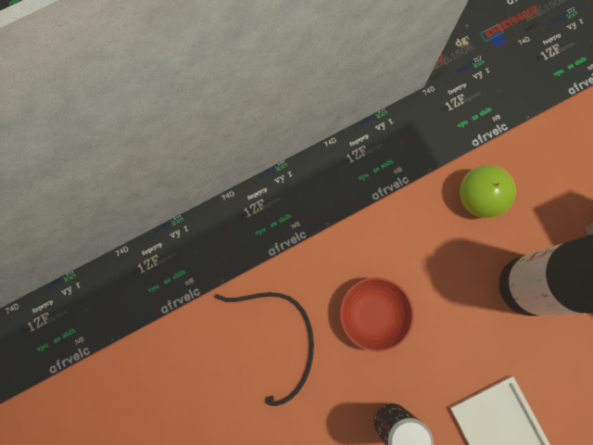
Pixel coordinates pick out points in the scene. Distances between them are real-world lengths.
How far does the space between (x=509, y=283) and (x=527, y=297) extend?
0.051 metres

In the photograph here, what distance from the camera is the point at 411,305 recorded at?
0.754 metres

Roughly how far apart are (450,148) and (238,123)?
0.743 m

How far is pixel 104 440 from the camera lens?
754 mm

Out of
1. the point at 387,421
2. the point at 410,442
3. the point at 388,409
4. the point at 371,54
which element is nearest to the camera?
the point at 410,442

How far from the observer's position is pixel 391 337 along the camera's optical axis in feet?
2.504

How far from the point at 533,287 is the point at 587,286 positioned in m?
0.122

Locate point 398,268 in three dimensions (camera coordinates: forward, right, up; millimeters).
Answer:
(796, 152, -68)

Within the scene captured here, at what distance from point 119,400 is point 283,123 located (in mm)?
815

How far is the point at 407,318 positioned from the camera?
76.1 cm

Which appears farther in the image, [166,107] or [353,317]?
[166,107]

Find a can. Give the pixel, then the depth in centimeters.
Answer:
(400,426), 62.6 centimeters

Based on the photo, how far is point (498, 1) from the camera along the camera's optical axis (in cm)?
174.0

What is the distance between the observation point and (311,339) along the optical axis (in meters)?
0.771

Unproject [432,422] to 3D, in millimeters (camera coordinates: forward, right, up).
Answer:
(754, 192, -282)

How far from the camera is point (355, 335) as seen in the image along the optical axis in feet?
2.500

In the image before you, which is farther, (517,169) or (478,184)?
(517,169)

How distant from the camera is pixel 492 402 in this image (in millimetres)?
755
